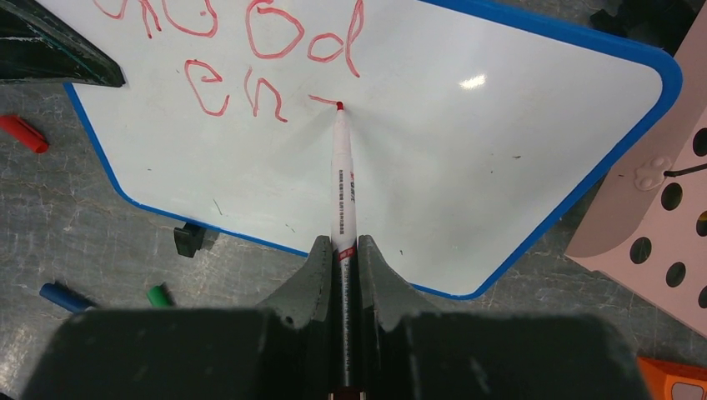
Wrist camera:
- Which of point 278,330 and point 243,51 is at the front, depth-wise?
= point 278,330
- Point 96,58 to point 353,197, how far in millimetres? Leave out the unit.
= 157
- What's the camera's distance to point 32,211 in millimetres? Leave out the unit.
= 315
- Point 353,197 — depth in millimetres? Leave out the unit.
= 150
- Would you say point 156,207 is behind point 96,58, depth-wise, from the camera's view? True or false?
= True
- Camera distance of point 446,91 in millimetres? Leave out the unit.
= 164
